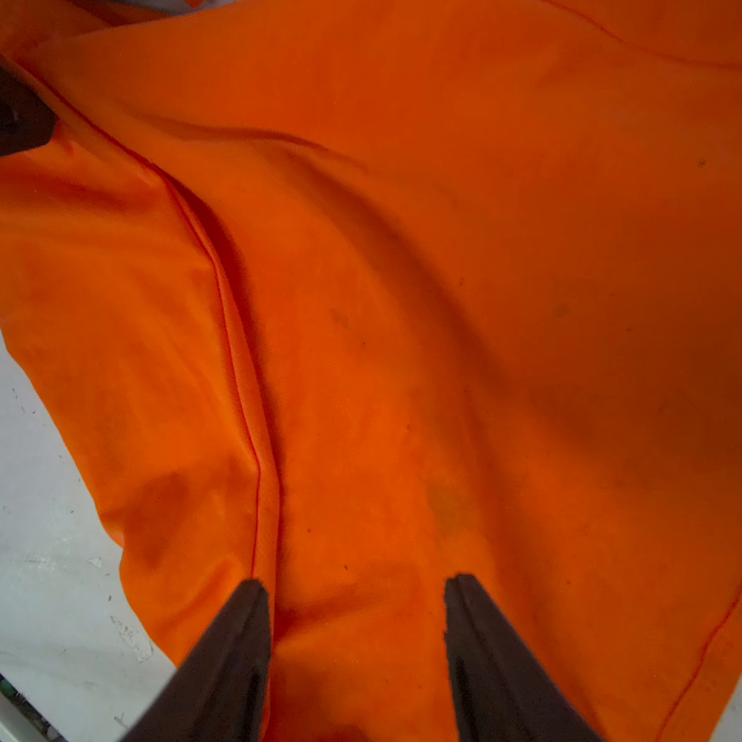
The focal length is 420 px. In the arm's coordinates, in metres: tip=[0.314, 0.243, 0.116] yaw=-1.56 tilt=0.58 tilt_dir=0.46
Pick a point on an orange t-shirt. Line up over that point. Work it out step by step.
Orange t-shirt: at (441, 287)
Going straight down, the gripper lands at: (413, 495)
Gap right in the image ≈ 0.013 m
Gap up in the image ≈ 0.085 m
Image right, in the arm's axes = (cos(yaw), sin(yaw)) = (cos(-1.56), sin(-1.56)) = (0.011, -1.000)
Image up, in the arm's axes = (-sin(yaw), cos(yaw)) = (1.000, 0.011)
Move = gap right × image right + gap up × image up = 0.013 × (0.011, -1.000) + 0.085 × (1.000, 0.011) = (0.085, -0.012) m
New position = tip + move = (0.314, 0.243) + (0.085, -0.012) = (0.399, 0.231) m
Length of the move = √(0.085² + (-0.012)²) = 0.086 m
Lined up to begin with (within 0.02 m)? 0.086 ≥ 0.02, so no
